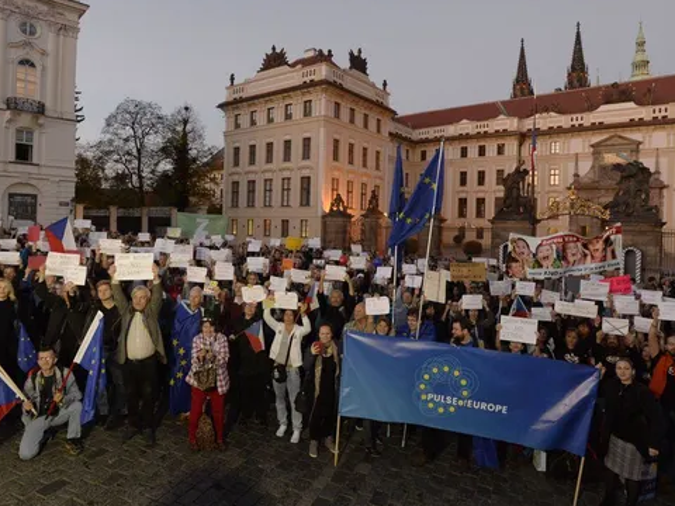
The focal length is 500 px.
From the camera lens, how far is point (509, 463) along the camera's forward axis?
6655 mm

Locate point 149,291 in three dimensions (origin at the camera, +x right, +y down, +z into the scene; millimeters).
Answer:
(-2720, 554, 7230)

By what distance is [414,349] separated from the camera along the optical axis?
19.8ft

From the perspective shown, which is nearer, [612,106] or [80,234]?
[80,234]

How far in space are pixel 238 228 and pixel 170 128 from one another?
37.2 feet

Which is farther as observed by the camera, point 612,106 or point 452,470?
point 612,106

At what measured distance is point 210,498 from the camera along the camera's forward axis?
17.9 feet

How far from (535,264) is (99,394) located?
11.0 meters

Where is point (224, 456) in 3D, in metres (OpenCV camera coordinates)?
(-1.45, 2.59, 6.45)

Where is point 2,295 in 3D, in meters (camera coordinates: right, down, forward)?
(-4.89, 0.62, 7.26)

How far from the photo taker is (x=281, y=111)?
144 feet

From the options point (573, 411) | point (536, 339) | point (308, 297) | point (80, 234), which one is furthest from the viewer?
point (80, 234)

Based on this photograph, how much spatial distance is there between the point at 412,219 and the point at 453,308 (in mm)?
2170

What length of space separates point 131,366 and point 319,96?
3754 cm

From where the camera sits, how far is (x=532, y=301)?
11.8m

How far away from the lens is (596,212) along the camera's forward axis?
941 inches

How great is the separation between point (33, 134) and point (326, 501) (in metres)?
34.6

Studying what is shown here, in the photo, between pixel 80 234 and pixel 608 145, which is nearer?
pixel 80 234

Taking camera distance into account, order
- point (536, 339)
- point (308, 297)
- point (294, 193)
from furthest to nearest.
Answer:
point (294, 193), point (308, 297), point (536, 339)

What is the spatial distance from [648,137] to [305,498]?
52306 millimetres

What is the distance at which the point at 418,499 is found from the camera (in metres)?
5.66

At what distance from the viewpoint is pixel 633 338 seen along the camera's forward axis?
7.62 m

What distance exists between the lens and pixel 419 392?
6044 millimetres
